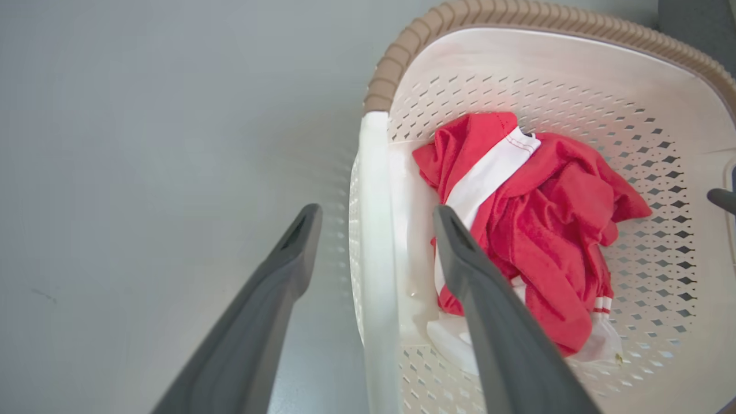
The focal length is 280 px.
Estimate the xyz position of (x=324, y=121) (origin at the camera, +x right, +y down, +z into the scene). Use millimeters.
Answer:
(-41, -80, 259)

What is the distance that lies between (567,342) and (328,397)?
0.19 meters

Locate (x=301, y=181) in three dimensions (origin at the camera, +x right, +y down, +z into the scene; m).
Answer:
(-0.060, -0.023, 0.253)

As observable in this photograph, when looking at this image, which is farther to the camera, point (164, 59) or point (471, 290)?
point (164, 59)

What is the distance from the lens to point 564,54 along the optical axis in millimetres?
161

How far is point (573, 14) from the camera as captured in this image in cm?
13.8

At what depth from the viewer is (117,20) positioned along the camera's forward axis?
0.741 feet

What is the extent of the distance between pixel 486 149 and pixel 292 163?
16.3cm

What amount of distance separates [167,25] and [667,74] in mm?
388

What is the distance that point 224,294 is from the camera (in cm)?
23.4

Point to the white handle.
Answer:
(374, 230)

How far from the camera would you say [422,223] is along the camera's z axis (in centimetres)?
21.7

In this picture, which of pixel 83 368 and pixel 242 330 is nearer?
pixel 242 330

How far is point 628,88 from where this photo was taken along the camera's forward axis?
18.2cm

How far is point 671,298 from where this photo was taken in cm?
19.7

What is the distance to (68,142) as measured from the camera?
21.0 cm

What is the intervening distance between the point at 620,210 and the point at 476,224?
0.450 feet

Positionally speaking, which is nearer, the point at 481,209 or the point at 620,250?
the point at 481,209
